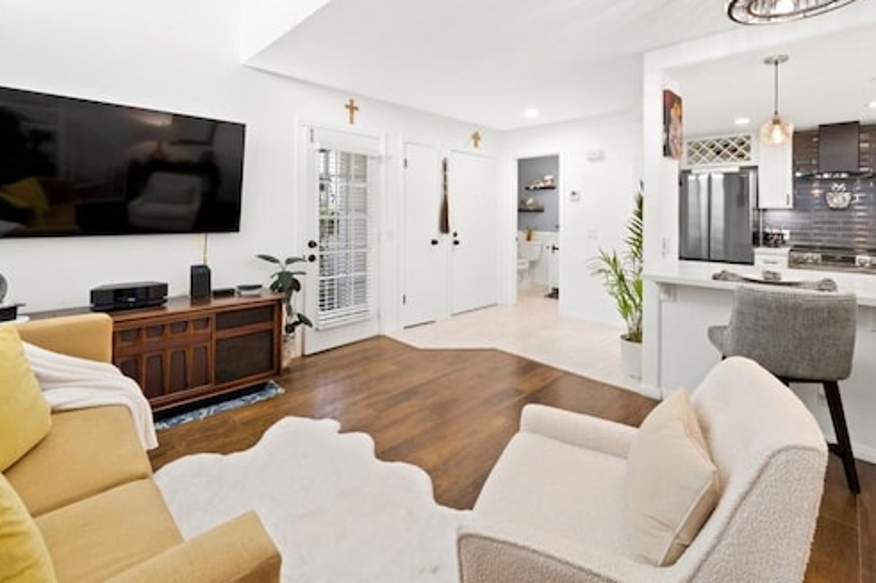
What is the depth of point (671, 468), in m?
0.950
